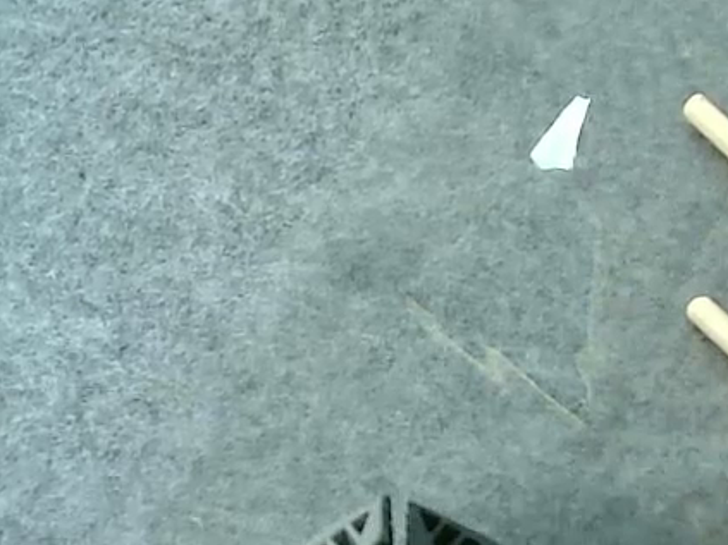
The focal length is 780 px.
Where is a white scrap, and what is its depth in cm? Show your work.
Pixel: (563, 131)
Edge pixels: (549, 170), (566, 105)
Size in pixels = √((566 - 549)² + (170 - 105)²) = 67 px
Real size ≈ 1.3 cm
Depth = focal length × real size / size in pixels = 780 × 1.3 / 67 = 15.1 cm
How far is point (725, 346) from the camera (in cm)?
14.0
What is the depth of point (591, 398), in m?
0.144
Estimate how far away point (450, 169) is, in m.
0.154
